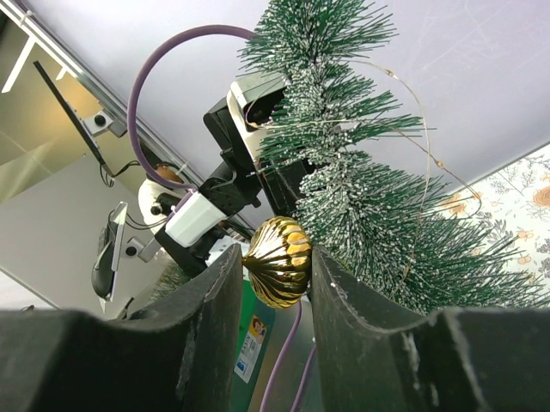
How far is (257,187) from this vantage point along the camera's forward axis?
40.0cm

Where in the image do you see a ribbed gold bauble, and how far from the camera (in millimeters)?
[279, 267], 133 millimeters

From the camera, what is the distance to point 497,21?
549 mm

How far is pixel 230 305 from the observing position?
0.364 feet

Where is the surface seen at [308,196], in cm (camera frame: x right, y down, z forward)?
(1.6, -0.7, 17.6)

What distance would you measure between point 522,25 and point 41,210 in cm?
248.2

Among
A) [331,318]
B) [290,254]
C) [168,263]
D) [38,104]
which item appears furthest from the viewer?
[38,104]

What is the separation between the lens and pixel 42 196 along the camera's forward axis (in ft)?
7.09

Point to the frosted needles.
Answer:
(369, 206)

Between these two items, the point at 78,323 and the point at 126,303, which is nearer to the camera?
the point at 78,323

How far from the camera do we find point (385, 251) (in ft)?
0.57

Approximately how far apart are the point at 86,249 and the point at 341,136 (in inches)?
95.03

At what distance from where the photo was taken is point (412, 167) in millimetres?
710

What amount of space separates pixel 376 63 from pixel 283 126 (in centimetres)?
53.4

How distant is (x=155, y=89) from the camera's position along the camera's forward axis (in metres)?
0.73

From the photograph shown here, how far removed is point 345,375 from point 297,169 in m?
0.19

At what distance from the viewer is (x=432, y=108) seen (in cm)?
64.0

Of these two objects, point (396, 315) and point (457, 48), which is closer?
point (396, 315)

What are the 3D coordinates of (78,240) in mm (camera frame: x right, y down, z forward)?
(-1302, 203, 2175)
